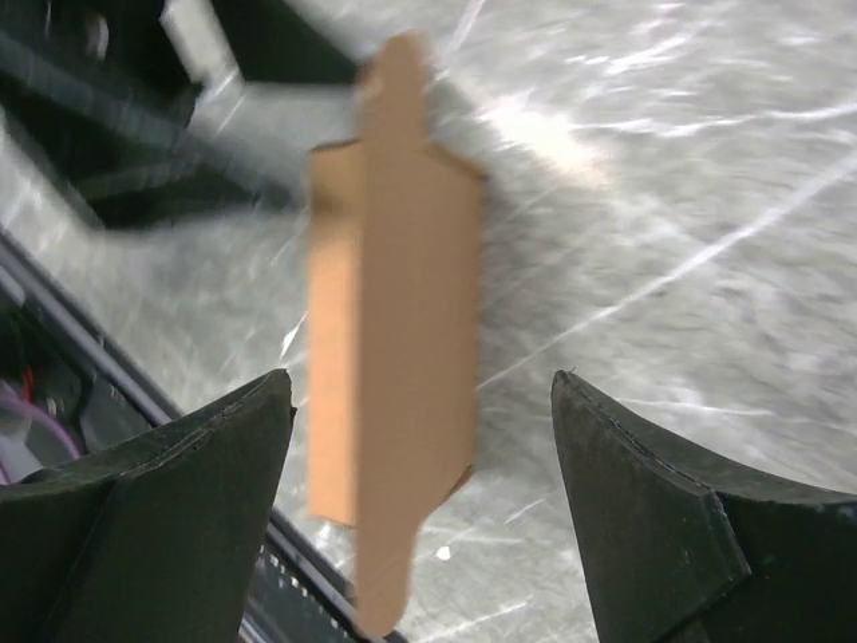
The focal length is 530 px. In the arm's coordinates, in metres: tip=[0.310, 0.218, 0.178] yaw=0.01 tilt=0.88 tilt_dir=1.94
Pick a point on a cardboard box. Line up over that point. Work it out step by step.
Cardboard box: at (397, 201)
Where the gripper would land: (547, 333)
Offset right in the image ~ -0.036 m
Offset up in the image ~ 0.061 m
Image right, in the arm's axes = (cos(yaw), sin(yaw)) = (cos(0.01), sin(0.01)) = (1.000, 0.010)
Image up, in the arm's axes = (-sin(yaw), cos(yaw)) = (-0.010, 1.000)
Move = offset right * image right + offset up * image up = -0.036 * (1.000, 0.010) + 0.061 * (-0.010, 1.000) = (-0.037, 0.061) m
Target = tip + move = (0.310, 0.218) + (-0.037, 0.061) = (0.273, 0.279) m
Distance to move = sqrt((-0.037)**2 + 0.061**2) = 0.071 m
Lined up already (within 0.02 m)? 0.071 >= 0.02, so no
